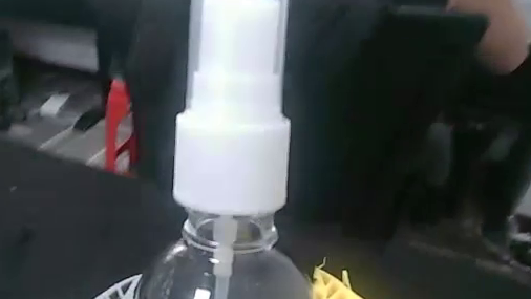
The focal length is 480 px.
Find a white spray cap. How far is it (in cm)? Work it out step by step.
Location: (232, 130)
Edge pixels: (187, 92), (281, 96)
Apparent size = sqrt((281 - 187)^2 + (96 - 92)^2) = 94 px
Physical size ≈ 1.9 cm
Distance from the camera = focal length * physical size / apparent size = 480 * 1.9 / 94 = 9.7 cm
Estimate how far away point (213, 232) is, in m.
0.101
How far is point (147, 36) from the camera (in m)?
0.508
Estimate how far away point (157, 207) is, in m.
0.438
